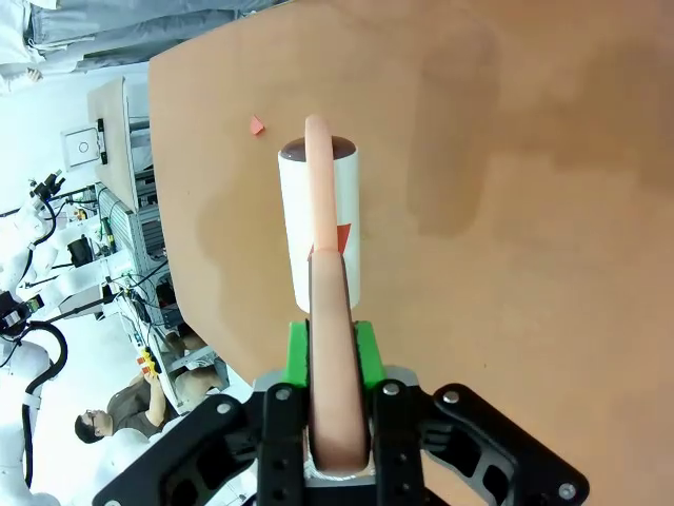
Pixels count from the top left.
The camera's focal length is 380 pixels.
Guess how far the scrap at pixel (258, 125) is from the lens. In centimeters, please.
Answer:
41.0 centimetres
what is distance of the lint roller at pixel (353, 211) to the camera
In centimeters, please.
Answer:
18.9 centimetres
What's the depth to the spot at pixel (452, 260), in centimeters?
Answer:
27.7 centimetres
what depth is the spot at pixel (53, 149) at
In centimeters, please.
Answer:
228.5 centimetres
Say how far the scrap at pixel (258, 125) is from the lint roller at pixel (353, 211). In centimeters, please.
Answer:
27.3 centimetres
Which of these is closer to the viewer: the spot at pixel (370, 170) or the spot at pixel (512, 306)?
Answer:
the spot at pixel (512, 306)
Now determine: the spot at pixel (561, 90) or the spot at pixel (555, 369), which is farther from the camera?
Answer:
the spot at pixel (555, 369)
